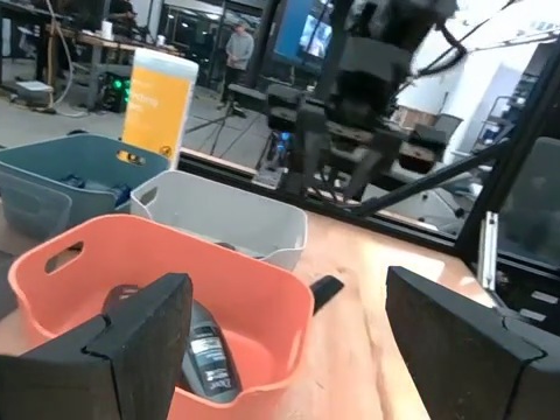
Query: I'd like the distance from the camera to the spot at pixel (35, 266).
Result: Approx. 9.9 inches.
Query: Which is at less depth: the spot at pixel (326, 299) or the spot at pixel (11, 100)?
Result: The spot at pixel (326, 299).
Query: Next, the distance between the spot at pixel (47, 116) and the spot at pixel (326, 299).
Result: Approx. 155.4 inches.
